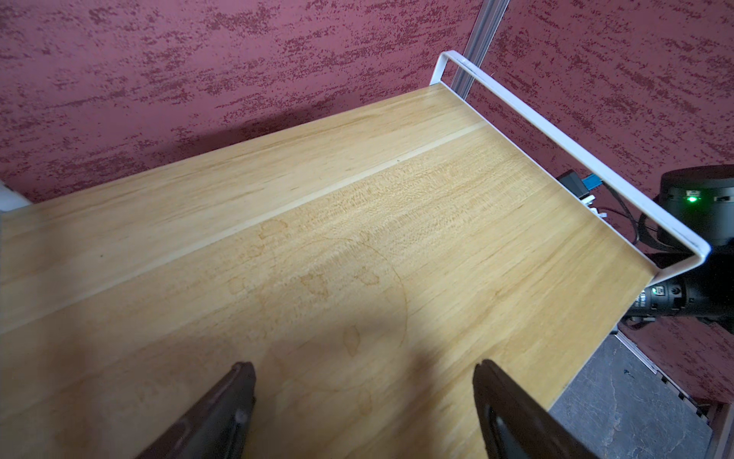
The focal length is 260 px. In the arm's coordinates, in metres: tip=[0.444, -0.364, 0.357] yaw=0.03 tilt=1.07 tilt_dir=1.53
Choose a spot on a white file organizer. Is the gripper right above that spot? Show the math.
White file organizer: pixel (610, 177)
Going straight down, the gripper lands at: (360, 377)
Error right in the image: about 0.150 m
Error up in the image: about 0.100 m
Image right, in the arm's axes = (cos(yaw), sin(yaw)) = (cos(0.03), sin(0.03)) = (1.000, 0.030)
Image up, in the arm's axes = (-sin(yaw), cos(yaw)) = (-0.030, 1.000)
Move = error right * image right + error up * image up = 0.150 * (1.000, 0.030) + 0.100 * (-0.030, 1.000) = (0.147, 0.105) m
New position = tip + move = (0.444, -0.364) + (0.147, 0.105) = (0.591, -0.259) m
Distance to move = sqrt(0.147^2 + 0.105^2) = 0.181 m
Lined up (within 0.02 m)? 0.181 >= 0.02, so no
